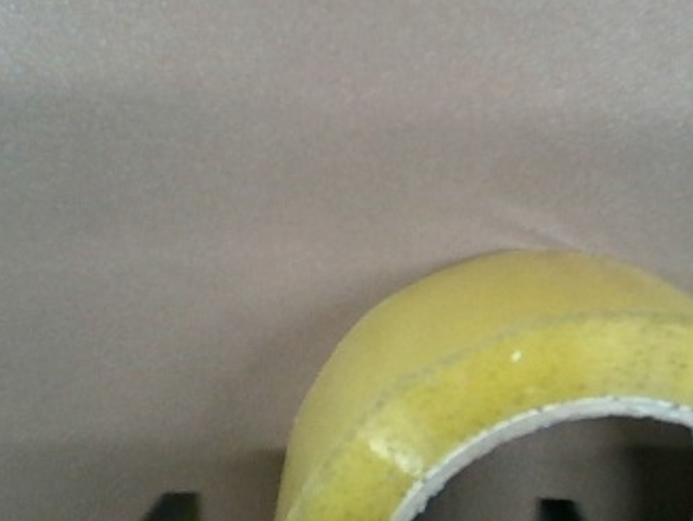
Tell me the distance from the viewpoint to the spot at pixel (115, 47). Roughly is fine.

16 centimetres

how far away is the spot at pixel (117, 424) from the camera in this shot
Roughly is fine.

17 centimetres

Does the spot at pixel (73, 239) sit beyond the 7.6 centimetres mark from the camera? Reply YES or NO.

YES

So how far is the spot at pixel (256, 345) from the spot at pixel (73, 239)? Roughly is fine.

4 centimetres

